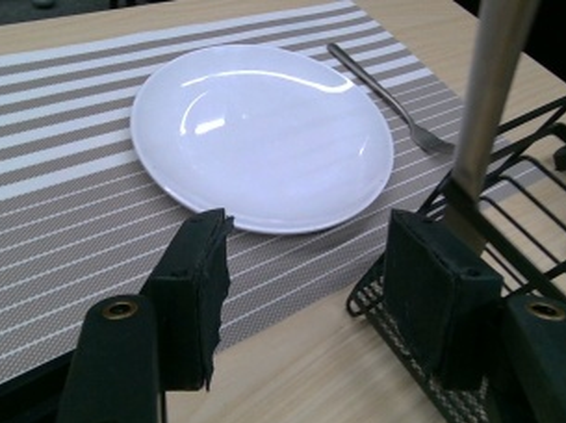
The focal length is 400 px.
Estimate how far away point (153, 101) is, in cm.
30.9
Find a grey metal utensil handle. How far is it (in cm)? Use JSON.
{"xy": [333, 49], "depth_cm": 40.8}
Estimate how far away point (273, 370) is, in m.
0.226
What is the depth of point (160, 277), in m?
0.074
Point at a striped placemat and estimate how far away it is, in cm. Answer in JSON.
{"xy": [49, 219], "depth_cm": 25.4}
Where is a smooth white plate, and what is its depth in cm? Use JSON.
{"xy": [262, 138], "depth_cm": 31.7}
